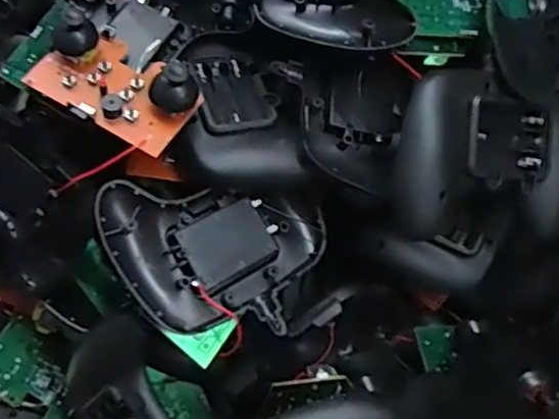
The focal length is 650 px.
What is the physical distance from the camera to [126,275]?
33.5 centimetres

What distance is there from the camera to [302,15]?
0.374 m

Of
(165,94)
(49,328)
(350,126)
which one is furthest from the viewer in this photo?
(49,328)

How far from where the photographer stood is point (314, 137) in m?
0.372

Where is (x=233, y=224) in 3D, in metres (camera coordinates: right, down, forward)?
(-0.026, 0.008, 0.368)

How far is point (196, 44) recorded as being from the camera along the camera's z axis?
1.282 feet

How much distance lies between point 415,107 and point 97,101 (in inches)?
6.59

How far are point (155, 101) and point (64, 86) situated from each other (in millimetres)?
53

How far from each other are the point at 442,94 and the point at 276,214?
111mm

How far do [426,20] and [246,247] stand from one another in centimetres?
16.4

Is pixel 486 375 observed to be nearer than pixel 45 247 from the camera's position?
No

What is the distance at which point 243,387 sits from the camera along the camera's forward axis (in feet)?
1.252

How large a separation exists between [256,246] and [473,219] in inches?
6.52

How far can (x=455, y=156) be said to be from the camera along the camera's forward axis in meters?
0.353

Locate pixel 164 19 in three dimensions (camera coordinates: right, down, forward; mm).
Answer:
(-68, -114, 379)

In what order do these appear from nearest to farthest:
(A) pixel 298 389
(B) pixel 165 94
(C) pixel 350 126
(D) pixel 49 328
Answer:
(B) pixel 165 94 < (C) pixel 350 126 < (A) pixel 298 389 < (D) pixel 49 328

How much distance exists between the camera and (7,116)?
33.5cm

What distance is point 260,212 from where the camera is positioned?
381 millimetres

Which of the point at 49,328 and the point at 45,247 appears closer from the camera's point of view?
the point at 45,247

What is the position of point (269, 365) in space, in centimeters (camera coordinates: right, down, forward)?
(-0.7, 8.8, 39.2)

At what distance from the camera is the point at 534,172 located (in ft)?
1.266

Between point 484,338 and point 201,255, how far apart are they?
9.02 inches
